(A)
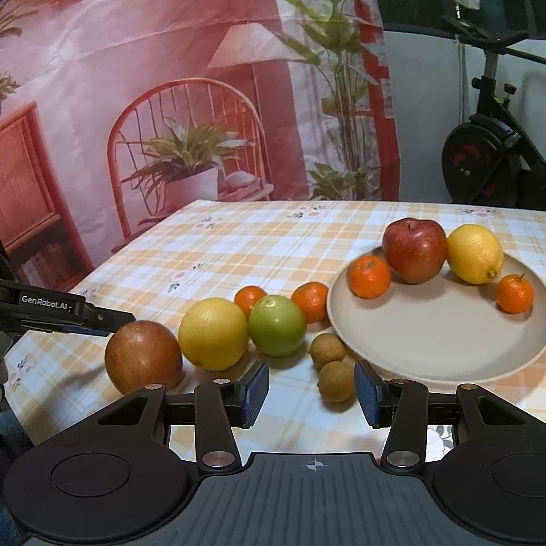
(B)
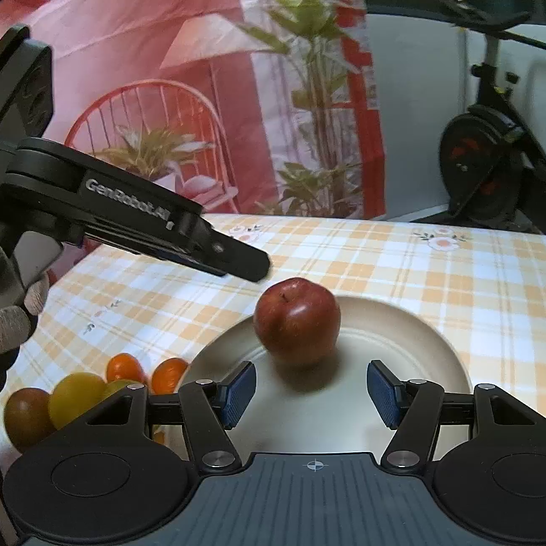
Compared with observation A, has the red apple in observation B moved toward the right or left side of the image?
left

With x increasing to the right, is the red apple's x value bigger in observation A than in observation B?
yes

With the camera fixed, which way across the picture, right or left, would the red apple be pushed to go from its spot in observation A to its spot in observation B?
left

